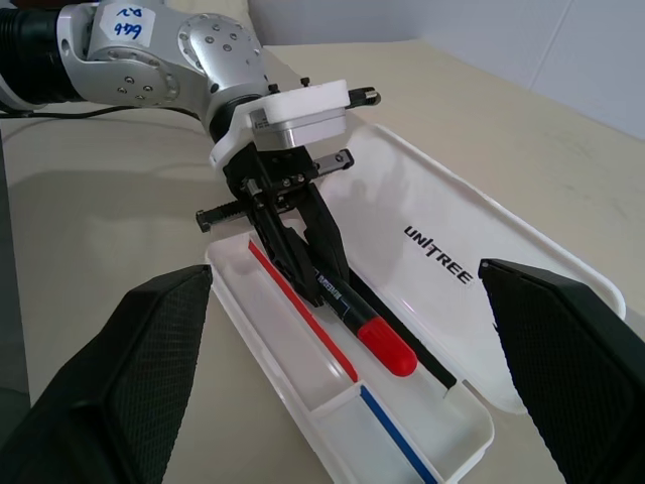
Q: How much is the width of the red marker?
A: 19 mm
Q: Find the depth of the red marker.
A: 236 mm
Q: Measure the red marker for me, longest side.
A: 82 mm
